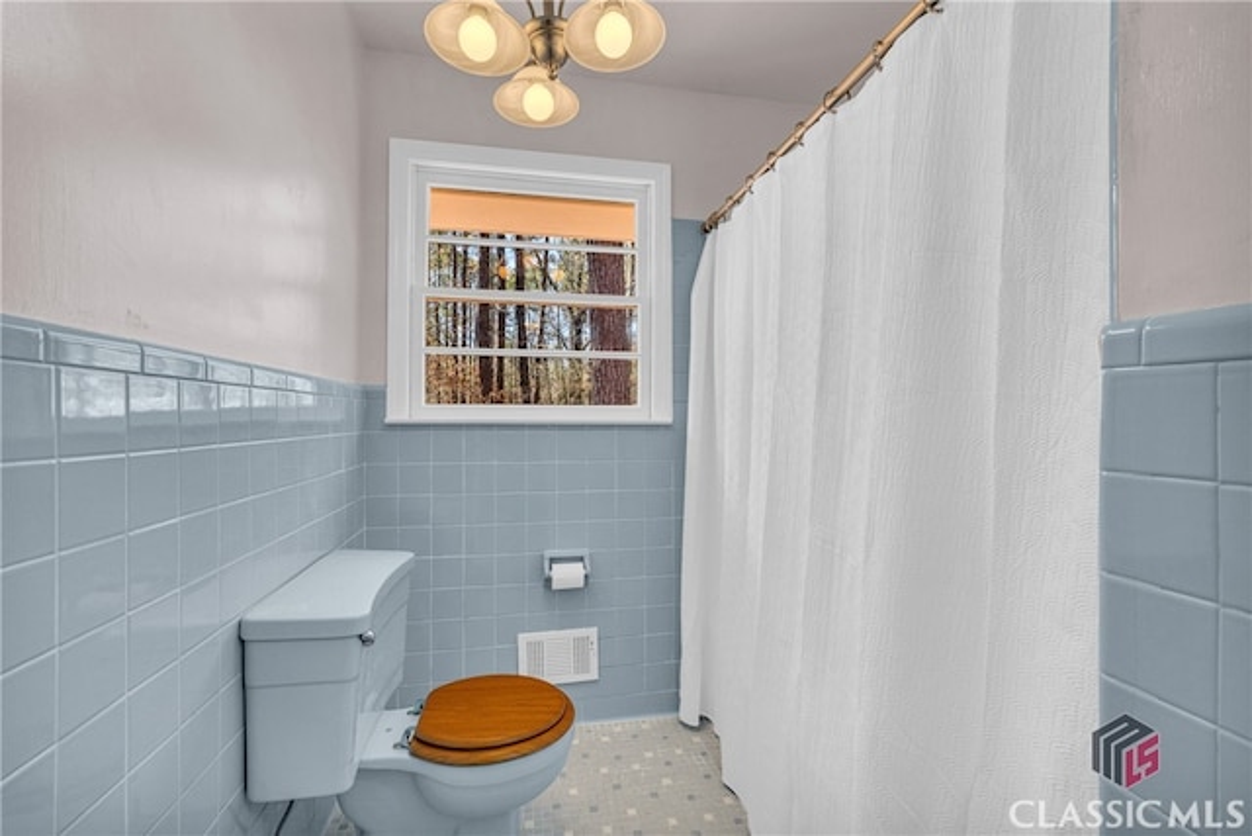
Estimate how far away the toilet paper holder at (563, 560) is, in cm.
220.5
